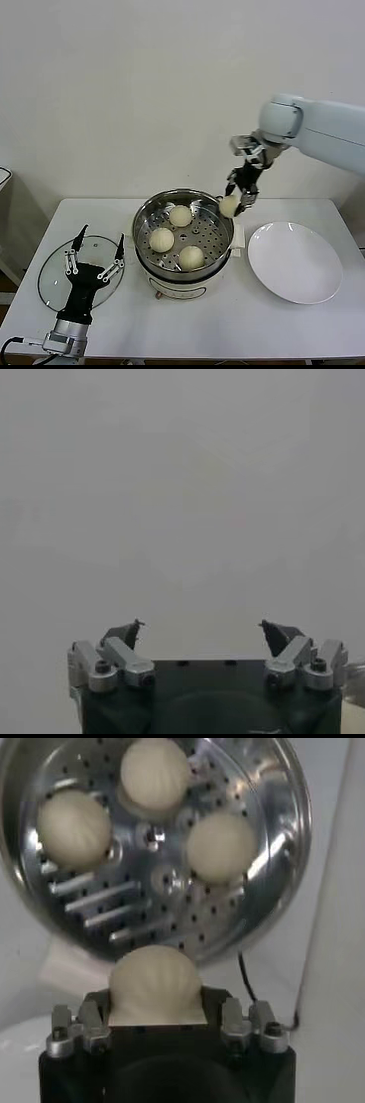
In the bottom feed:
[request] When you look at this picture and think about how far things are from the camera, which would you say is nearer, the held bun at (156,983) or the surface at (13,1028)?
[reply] the held bun at (156,983)
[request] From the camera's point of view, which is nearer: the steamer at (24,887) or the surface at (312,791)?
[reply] the steamer at (24,887)
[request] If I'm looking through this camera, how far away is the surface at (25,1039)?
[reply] approx. 16.6 inches
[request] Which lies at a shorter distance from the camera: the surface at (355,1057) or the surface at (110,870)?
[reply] the surface at (110,870)
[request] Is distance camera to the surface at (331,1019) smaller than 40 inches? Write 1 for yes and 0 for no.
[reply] 1
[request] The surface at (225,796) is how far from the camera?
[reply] approx. 15.2 inches
